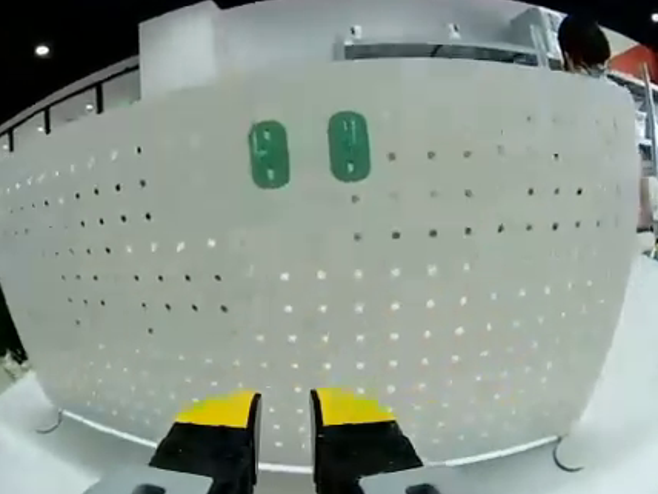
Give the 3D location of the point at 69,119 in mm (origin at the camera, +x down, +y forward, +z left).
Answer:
(-1609, 2856, 3170)

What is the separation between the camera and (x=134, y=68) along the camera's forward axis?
2.691m

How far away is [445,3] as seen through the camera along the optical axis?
2.183 m

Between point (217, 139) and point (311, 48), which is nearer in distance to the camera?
point (217, 139)

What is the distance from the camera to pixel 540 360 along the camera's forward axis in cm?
23.7

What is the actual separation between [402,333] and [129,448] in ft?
1.166

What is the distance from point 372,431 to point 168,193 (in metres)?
0.208

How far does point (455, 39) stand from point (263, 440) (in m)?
2.388

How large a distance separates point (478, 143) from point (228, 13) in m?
3.032

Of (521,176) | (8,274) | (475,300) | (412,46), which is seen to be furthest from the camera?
(412,46)

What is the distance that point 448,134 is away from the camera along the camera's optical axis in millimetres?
193

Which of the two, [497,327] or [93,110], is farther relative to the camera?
[93,110]

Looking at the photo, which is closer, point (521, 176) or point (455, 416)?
point (521, 176)

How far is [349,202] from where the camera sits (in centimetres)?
20.9

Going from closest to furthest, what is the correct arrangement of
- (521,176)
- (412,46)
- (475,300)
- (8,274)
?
(521,176), (475,300), (8,274), (412,46)

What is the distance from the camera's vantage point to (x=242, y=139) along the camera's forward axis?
201 mm

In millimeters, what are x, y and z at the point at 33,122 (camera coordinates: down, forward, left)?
(-1753, 2849, 4046)

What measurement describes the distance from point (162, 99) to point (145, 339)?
0.682 feet

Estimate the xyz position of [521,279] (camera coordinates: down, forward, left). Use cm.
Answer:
(2.5, 21.7, -14.9)

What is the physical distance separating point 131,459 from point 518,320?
1.421 feet

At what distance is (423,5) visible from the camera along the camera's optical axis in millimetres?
2197

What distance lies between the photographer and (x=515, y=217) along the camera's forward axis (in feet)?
0.673

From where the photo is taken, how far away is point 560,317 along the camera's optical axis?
8.85 inches
